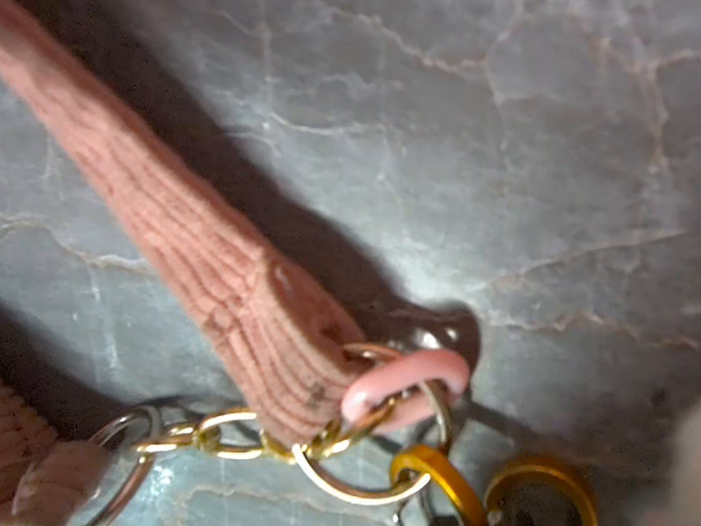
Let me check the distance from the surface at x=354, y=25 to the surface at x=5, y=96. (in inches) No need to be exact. around 3 inches
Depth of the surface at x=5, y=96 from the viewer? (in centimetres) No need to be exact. around 13 centimetres
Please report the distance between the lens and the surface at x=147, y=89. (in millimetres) around 109 millimetres
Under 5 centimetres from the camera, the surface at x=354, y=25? no
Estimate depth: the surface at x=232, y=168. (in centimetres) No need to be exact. around 10 centimetres
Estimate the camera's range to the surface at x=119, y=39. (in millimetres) around 109 millimetres
